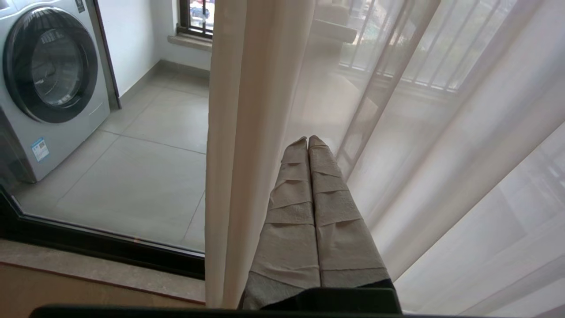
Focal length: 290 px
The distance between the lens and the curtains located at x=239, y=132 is 42.1cm.
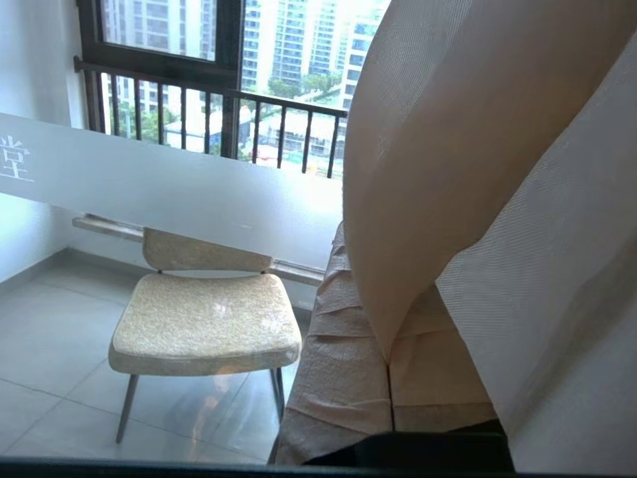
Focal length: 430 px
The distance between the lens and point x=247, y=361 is 139.9cm.
